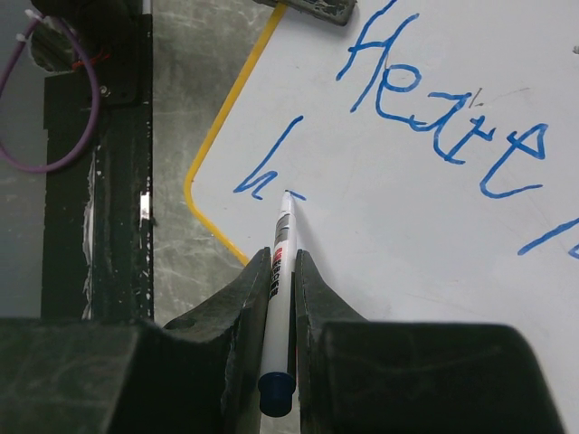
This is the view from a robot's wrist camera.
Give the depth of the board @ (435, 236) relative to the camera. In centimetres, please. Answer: 18.3 cm
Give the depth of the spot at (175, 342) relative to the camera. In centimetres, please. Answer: 4.1 cm
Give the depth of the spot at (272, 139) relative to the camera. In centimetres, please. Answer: 20.9 cm
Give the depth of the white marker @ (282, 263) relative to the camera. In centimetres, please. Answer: 13.9 cm
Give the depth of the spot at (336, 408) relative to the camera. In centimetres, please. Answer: 2.9 cm
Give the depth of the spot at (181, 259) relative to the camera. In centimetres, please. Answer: 36.7 cm
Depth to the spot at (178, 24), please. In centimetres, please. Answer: 41.7 cm
